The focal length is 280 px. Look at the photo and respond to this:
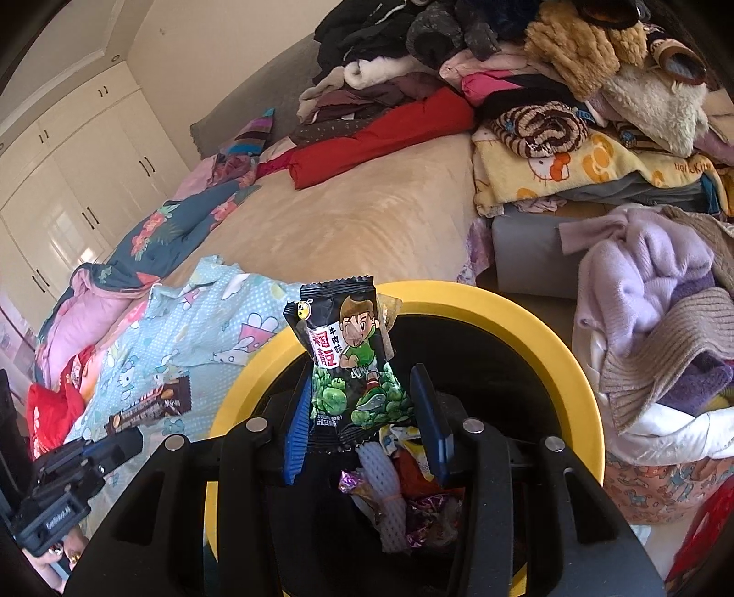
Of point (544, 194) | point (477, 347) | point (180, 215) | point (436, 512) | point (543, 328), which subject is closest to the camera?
point (543, 328)

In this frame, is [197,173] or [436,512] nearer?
[436,512]

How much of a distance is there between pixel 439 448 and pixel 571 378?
109 mm

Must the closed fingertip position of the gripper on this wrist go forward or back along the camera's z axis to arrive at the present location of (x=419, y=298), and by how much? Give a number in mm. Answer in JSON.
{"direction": "forward", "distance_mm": 86}

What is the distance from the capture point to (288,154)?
1.085 metres

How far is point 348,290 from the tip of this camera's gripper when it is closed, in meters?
0.043

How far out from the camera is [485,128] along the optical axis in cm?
56.3

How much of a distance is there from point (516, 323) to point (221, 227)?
3.182 feet

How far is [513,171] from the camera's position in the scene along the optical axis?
49.9 centimetres

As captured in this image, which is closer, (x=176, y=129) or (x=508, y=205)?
(x=508, y=205)

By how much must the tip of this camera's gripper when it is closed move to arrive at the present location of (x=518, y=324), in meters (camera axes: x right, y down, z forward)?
(0.097, -0.022, 0.033)

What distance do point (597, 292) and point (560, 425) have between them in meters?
0.254

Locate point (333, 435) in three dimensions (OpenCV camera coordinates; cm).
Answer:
(-1.3, 5.4, 10.4)

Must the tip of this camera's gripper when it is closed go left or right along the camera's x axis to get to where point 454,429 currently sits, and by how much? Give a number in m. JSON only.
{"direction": "right", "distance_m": 0.025}

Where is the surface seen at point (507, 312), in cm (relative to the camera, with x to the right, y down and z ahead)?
(9.5, 0.7, 17.0)

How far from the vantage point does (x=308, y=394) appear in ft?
0.328

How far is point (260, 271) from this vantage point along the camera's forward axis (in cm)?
44.2

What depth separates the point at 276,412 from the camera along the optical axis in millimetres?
84

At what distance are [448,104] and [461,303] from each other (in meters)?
0.589

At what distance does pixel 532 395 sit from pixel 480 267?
607mm

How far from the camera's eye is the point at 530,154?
44.5cm

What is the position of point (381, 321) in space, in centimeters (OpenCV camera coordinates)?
(0.7, 0.9, 12.4)

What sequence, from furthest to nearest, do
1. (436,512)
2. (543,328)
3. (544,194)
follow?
(544,194) > (436,512) > (543,328)

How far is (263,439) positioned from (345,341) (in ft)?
0.188

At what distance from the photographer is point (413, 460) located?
296mm

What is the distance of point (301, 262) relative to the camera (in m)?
0.394

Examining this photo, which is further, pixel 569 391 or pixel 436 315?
pixel 436 315
